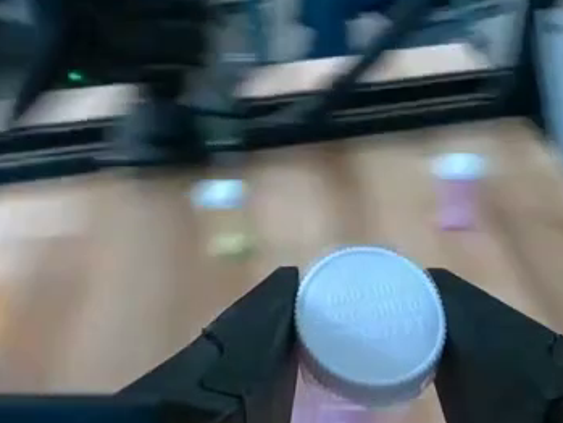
Please give distance of the spot at (289, 234) from the pink medicine bottle at (366, 344).
A. 8.6 inches B. 13.5 inches C. 5.5 inches D. 21.3 inches
B
How far away does the spot at (346, 399) sit from the point where this was shot?
A. 5.9 inches B. 2.0 inches C. 3.5 inches
C
Quick one: the spot at (220, 231) nearer the lens than the pink medicine bottle at (366, 344)?
A. Yes B. No
B
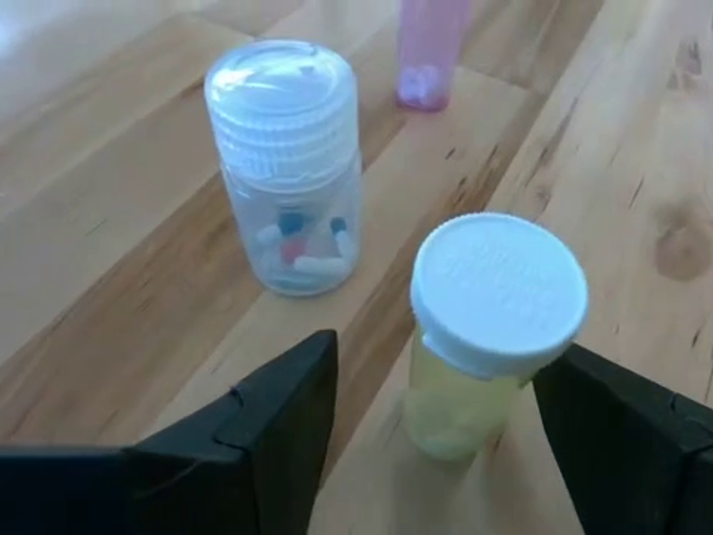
Please give distance of the pink bottle at (428, 54) from the yellowish bottle at (493, 335).
A. 5.4 inches B. 11.4 inches
A
How far away does the yellowish bottle at (493, 335) sit from the point where this was shot?
A. 1.3 inches B. 2.5 inches
B
Quick one: the spot at (706, 372) nearer the lens than the table at (98, 193)?
A. No B. Yes
B
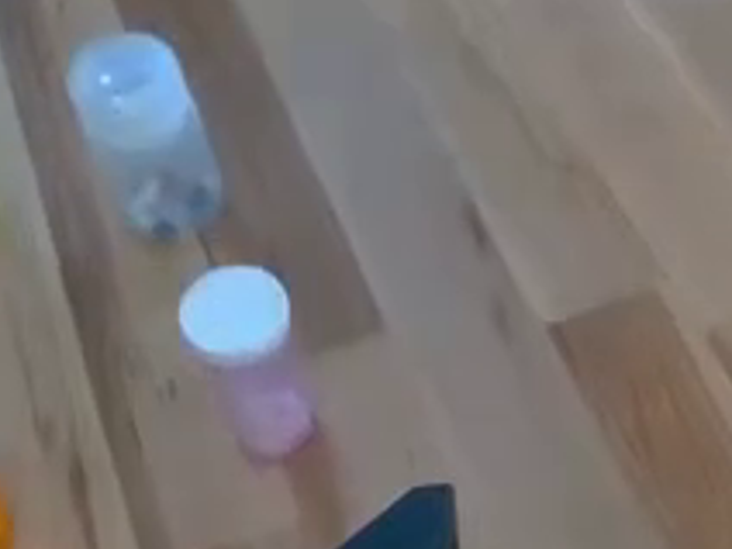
Please give distance of the spot at (612, 416) from the spot at (450, 136).
A. 3.0 inches B. 1.9 inches C. 4.8 inches D. 7.7 inches
C
How far away does the spot at (157, 402) sit from the point where this was shot?
A. 35.0 inches B. 21.7 inches C. 13.5 inches D. 8.3 inches
C
Quick one: the spot at (450, 136) nearer the lens than the spot at (22, 492)?
A. Yes B. No
B
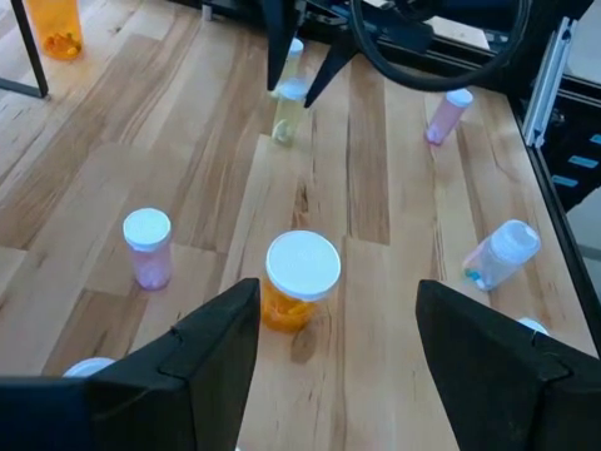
Please give distance of the spot at (108, 84) from the orange bottle at (301, 278).
A. 20.7 inches B. 11.5 inches C. 37.1 inches D. 66.5 inches
B
How far away does the orange bottle at (301, 278) sit from the point where this was shot?
A. 23.5 inches B. 9.2 inches C. 14.7 inches
B
Quick one: the spot at (496, 206) nearer the lens than the spot at (92, 135)?
A. Yes B. No
B
